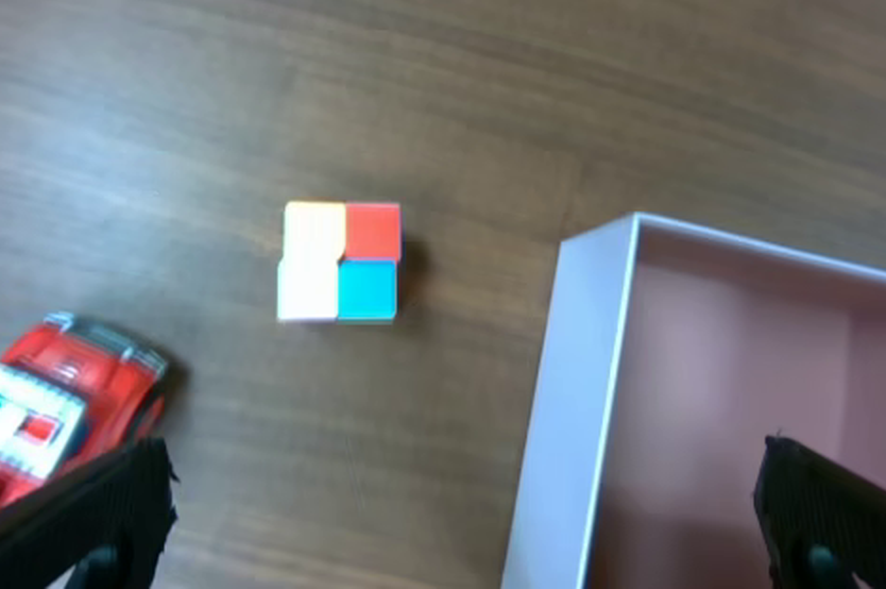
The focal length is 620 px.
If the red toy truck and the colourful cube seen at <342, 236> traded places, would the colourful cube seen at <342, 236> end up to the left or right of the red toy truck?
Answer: left
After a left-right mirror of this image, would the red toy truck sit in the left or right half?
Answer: right
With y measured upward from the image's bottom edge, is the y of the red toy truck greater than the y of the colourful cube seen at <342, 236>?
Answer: no
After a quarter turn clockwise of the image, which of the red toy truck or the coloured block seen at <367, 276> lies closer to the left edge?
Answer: the red toy truck
